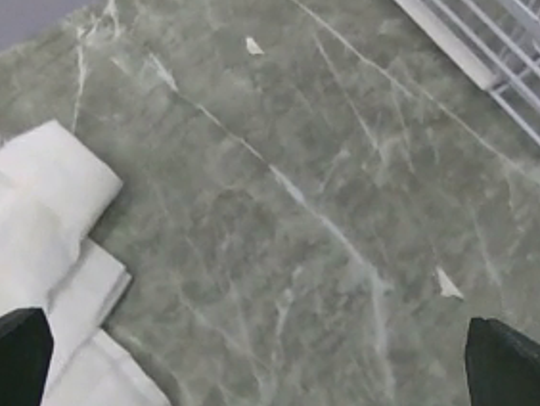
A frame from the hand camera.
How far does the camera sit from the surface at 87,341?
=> Approximately 39.8 cm
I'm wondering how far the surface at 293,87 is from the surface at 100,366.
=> Approximately 20.8 cm
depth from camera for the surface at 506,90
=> Approximately 47.4 cm
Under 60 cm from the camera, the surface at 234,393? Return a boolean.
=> True
